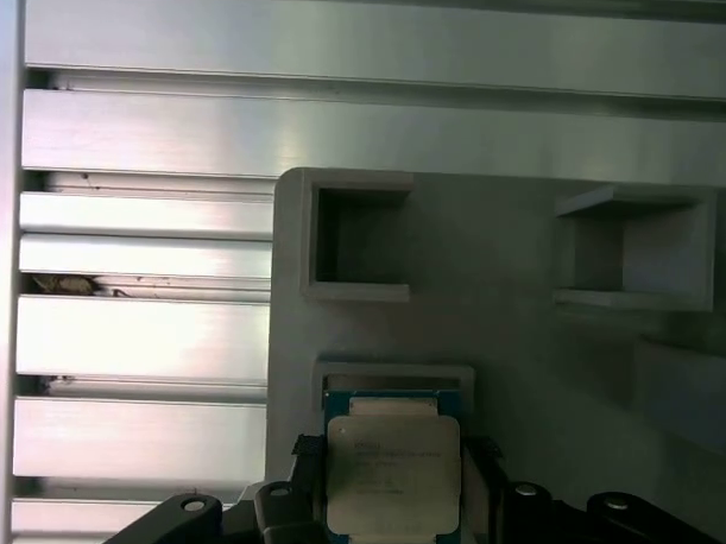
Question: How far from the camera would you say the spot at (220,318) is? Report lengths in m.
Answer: The camera is 0.184 meters from the spot at (220,318).

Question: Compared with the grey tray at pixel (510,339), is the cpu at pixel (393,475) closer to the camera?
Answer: yes

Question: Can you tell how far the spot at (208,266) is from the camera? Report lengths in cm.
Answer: 18.4 centimeters from the camera.

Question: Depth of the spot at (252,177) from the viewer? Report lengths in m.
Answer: About 0.183 meters.

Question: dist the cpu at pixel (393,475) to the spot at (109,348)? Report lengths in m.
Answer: Just about 0.120 meters.

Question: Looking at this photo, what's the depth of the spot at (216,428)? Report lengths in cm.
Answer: It's about 18.4 centimeters away.

